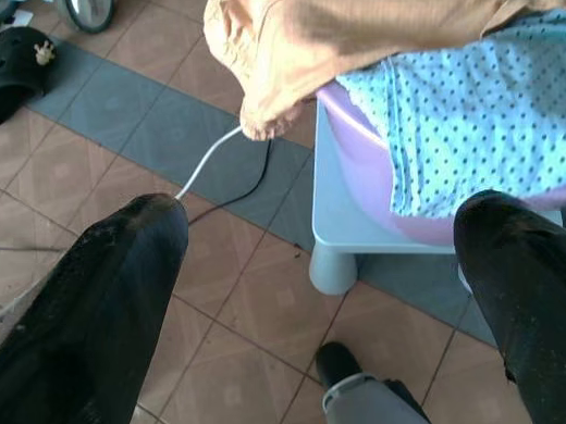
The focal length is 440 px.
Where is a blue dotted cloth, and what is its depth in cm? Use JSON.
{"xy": [526, 111], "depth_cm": 21.0}
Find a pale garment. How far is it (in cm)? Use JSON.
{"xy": [308, 8], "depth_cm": 26.4}
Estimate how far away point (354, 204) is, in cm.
52.0
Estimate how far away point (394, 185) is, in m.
0.228
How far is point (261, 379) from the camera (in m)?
0.759
